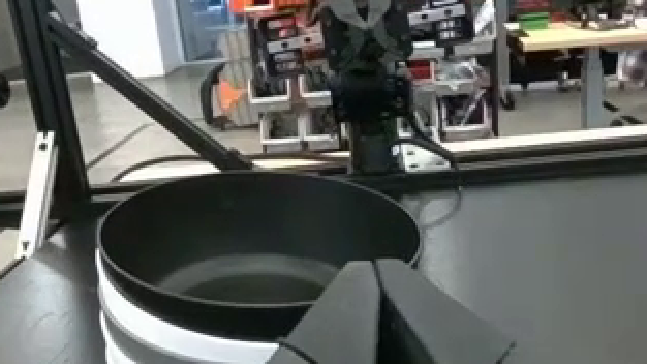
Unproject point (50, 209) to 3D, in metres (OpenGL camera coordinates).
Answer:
(-0.319, -0.033, -0.771)

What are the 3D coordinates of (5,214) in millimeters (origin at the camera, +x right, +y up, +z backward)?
(-389, -39, -801)

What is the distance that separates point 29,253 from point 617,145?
666 mm

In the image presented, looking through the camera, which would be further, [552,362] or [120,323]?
[552,362]

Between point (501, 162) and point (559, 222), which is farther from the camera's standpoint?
point (501, 162)

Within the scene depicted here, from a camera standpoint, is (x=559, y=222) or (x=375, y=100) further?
(x=375, y=100)

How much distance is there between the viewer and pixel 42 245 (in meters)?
0.705

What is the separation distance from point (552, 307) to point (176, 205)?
27.9 cm

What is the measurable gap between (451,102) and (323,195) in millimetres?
2120

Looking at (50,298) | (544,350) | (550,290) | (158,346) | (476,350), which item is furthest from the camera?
(50,298)

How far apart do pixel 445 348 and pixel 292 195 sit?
32.2 centimetres

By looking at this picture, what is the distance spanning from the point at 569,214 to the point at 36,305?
19.29 inches

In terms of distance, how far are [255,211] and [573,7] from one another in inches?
110.68

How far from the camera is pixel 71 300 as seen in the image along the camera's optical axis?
569 millimetres

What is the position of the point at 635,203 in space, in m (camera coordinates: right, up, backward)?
(0.296, -0.021, -0.639)

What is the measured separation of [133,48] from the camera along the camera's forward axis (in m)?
5.039

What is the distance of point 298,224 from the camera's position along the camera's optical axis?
0.396 m

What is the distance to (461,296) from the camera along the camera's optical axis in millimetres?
510

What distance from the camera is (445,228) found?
2.081 feet

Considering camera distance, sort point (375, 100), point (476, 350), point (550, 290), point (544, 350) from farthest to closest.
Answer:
point (375, 100) > point (550, 290) > point (544, 350) > point (476, 350)

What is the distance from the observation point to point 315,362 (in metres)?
0.069

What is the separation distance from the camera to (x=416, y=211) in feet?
2.234

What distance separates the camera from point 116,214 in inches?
13.62
